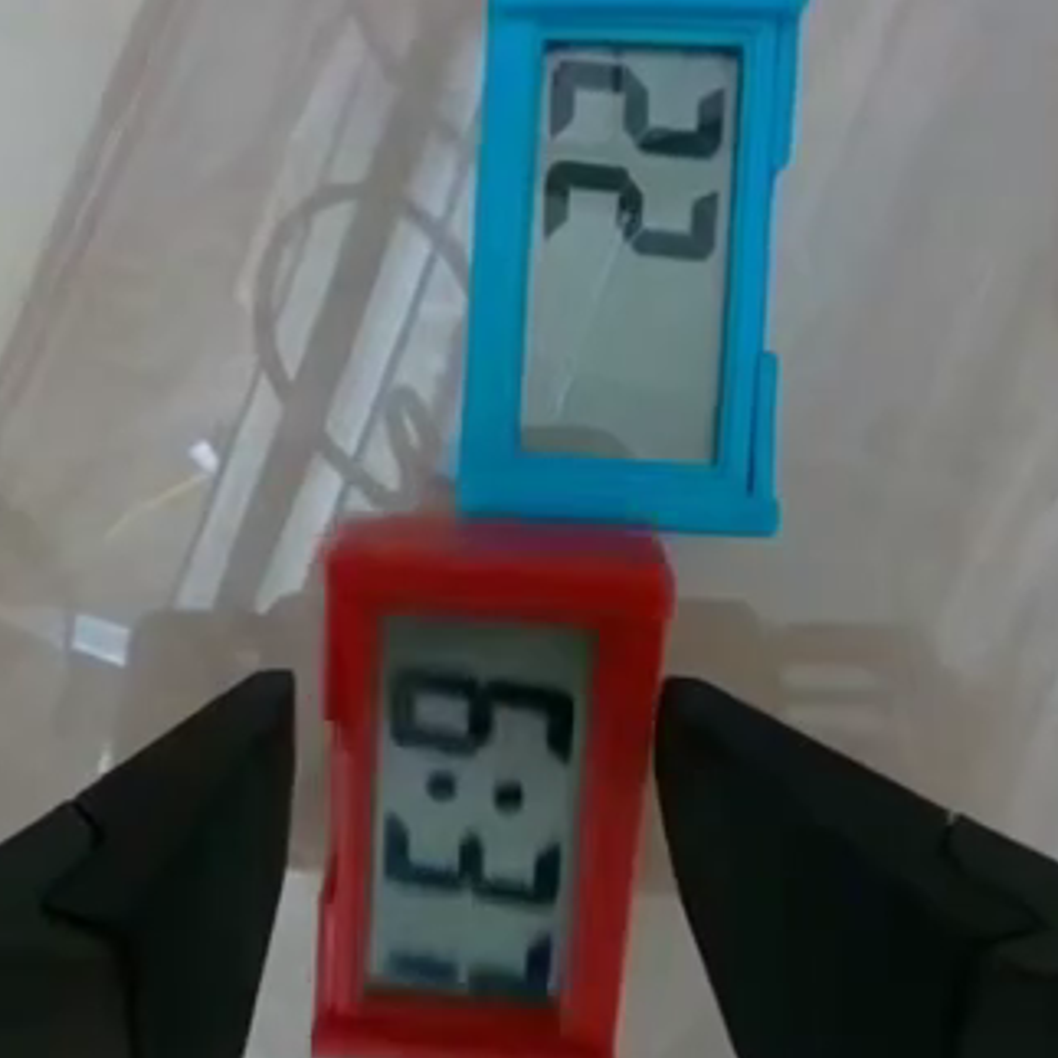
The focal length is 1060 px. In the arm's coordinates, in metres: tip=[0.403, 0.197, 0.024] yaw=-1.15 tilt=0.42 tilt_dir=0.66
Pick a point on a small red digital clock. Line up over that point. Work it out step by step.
Small red digital clock: pixel (492, 800)
Where the gripper would land: (471, 717)
Error right in the image ~ 0.002 m
Error up in the image ~ -0.008 m
Image right, in the arm's axes = (cos(yaw), sin(yaw)) = (cos(-1.15), sin(-1.15)) = (0.408, -0.913)
Image up, in the arm's axes = (-sin(yaw), cos(yaw)) = (0.913, 0.408)
Move = error right * image right + error up * image up = 0.002 * (0.408, -0.913) + (-0.008) * (0.913, 0.408) = (-0.006, -0.005) m
Goal = tip + move = (0.403, 0.197) + (-0.006, -0.005) = (0.397, 0.192) m
Distance to move = sqrt((-0.006)**2 + (-0.005)**2) = 0.008 m
Lined up before the move (within 0.02 m)? 0.008 < 0.02, so yes
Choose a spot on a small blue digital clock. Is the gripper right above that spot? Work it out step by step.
Small blue digital clock: pixel (633, 247)
Where the gripper would land: (471, 717)
Error right in the image ~ 0.018 m
Error up in the image ~ 0.052 m
Image right, in the arm's axes = (cos(yaw), sin(yaw)) = (cos(-1.15), sin(-1.15)) = (0.408, -0.913)
Image up, in the arm's axes = (-sin(yaw), cos(yaw)) = (0.913, 0.408)
Move = error right * image right + error up * image up = 0.018 * (0.408, -0.913) + 0.052 * (0.913, 0.408) = (0.055, 0.005) m
Goal = tip + move = (0.403, 0.197) + (0.055, 0.005) = (0.458, 0.202) m
Distance to move = sqrt(0.055**2 + 0.005**2) = 0.055 m
Lined up (within 0.02 m)? 0.055 >= 0.02, so no
